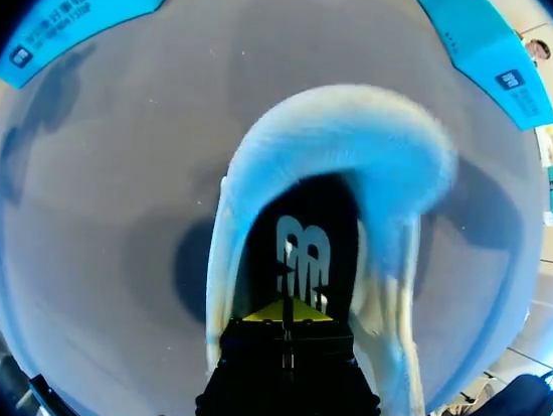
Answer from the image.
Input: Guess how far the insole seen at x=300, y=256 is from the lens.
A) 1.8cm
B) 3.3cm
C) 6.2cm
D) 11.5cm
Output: D
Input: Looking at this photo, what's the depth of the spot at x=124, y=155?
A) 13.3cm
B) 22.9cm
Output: A
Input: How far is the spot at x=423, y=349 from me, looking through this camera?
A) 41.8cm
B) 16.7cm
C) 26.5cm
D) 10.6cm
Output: B
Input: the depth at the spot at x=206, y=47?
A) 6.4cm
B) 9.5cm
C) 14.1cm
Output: C
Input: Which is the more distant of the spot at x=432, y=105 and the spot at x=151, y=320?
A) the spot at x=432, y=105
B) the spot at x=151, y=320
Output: A
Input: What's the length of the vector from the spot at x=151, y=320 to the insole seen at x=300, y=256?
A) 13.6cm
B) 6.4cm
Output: A
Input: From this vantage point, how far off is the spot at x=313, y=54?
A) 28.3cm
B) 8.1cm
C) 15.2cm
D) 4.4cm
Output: C
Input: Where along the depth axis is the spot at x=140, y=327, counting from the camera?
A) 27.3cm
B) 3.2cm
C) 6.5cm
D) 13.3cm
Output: D
